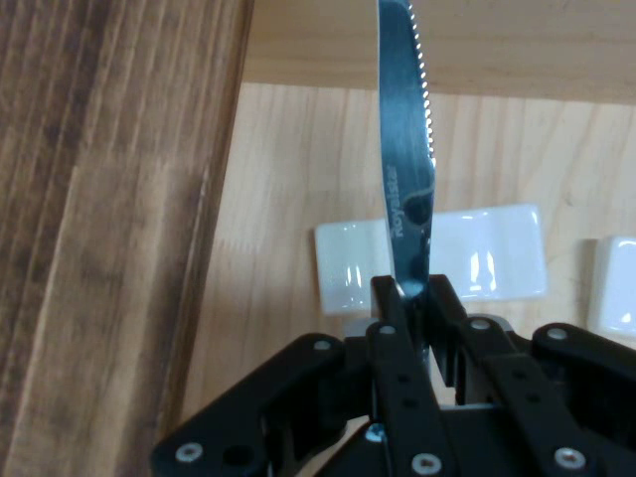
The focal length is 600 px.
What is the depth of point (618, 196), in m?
0.275
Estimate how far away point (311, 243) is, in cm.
29.2
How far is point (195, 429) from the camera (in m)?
0.110
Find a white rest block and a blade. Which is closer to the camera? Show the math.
White rest block: at (612, 300), depth ≈ 25.3 cm
Blade: at (404, 114), depth ≈ 17.2 cm
Depths: 17.2 < 25.3
Answer: blade
